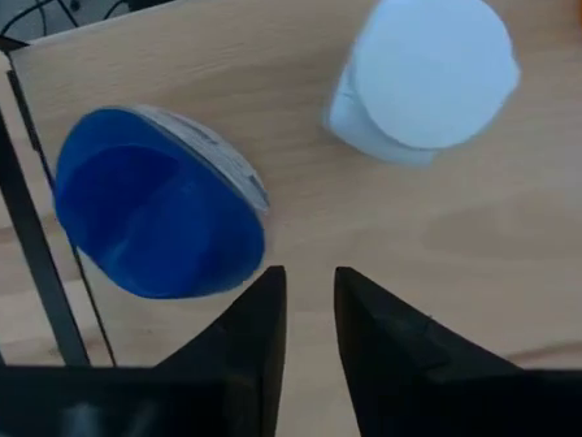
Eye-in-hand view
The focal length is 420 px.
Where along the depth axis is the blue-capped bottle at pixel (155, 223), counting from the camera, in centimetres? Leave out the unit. 11
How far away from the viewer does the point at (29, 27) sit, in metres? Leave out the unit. 1.10
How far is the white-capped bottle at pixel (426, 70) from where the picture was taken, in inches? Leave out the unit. 4
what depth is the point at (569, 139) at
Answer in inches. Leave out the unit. 7
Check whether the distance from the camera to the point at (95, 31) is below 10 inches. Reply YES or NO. YES
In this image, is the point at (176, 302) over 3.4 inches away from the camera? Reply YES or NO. YES
